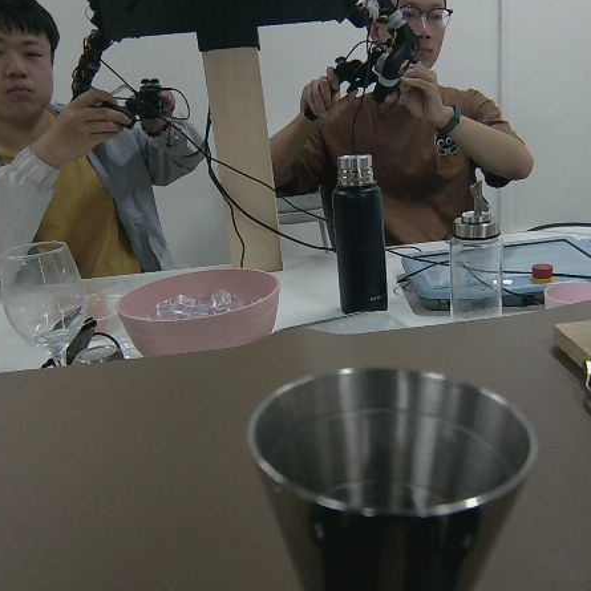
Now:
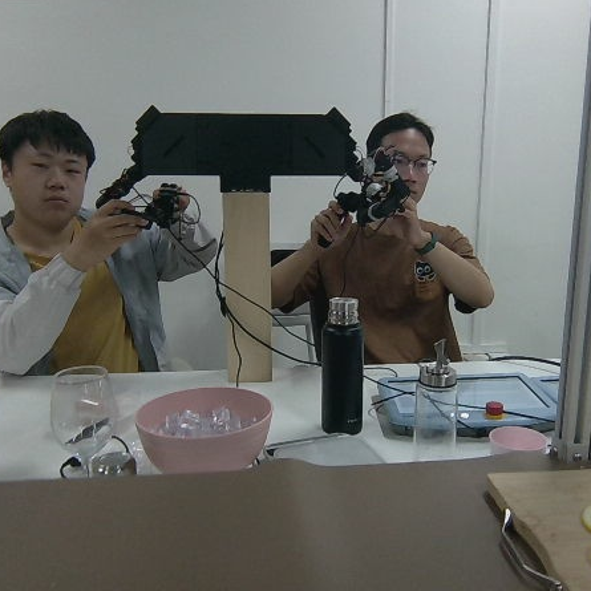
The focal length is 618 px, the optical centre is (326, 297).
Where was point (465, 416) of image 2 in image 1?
[508, 282]
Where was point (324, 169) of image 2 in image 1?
[320, 12]
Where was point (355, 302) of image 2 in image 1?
[368, 157]
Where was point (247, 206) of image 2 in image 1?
[233, 65]
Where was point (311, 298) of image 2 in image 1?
[318, 181]
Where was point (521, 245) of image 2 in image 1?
[548, 118]
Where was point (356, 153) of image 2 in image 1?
out of view
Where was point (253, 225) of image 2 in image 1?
[243, 86]
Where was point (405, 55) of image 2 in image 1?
out of view
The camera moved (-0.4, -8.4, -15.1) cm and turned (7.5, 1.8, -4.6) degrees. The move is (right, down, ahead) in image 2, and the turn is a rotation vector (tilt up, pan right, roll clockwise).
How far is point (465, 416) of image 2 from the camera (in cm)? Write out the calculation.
Match in image 1: (508, 282)
Lens distortion: small
Without the rotation = (508, 282) rotated by (-7.5, -1.8, 4.6) degrees = (486, 377)
Disparity in y = 377 - 416 = -39 px
Pixels from centre = 377 - 297 = 80 px
Depth = (focal length * move down - pixels from centre * move ahead) / disparity = (618 * (-8.4) - 80 * (-15.1)) / (-39) = (-5191.2 - (-1208)) / (-39) = -3983.2 / (-39) = 102.1 cm
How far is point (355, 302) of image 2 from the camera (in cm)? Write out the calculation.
Match in image 1: (368, 157)
Lens distortion: small
Without the rotation = (368, 157) rotated by (-7.5, -1.8, 4.6) degrees = (356, 243)
Disparity in y = 243 - 302 = -59 px
Pixels from centre = 243 - 297 = -54 px
Depth = (focal length * move down - pixels from centre * move ahead) / disparity = (618 * (-8.4) - (-54) * (-15.1)) / (-59) = (-5191.2 - 815.4) / (-59) = -6006.6 / (-59) = 101.8 cm
